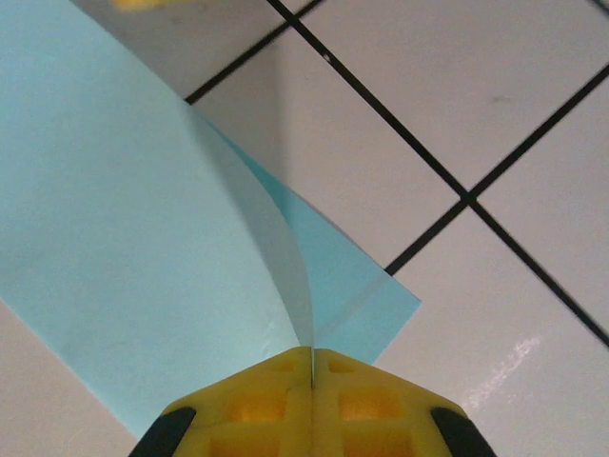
Tell me if the spot at pixel (579,173) is beyond 6cm from the camera.
Yep.
For this image, determine the depth of the spot at pixel (27,377). [cm]
Depth: 13.1cm.
distance camera the spot at pixel (249,101)
[cm]
Around 14.7cm.
Compute the depth of the spot at pixel (263,301) in camera coordinates. [cm]
13.4cm or so.
Need depth of the spot at pixel (508,109) from the camera. [cm]
Approximately 14.7cm.
Estimate the camera's range to the spot at pixel (145,49). [cm]
I'd estimate 15.1cm.
Estimate the distance from the camera to the spot at pixel (585,340). [cm]
Approximately 13.2cm.
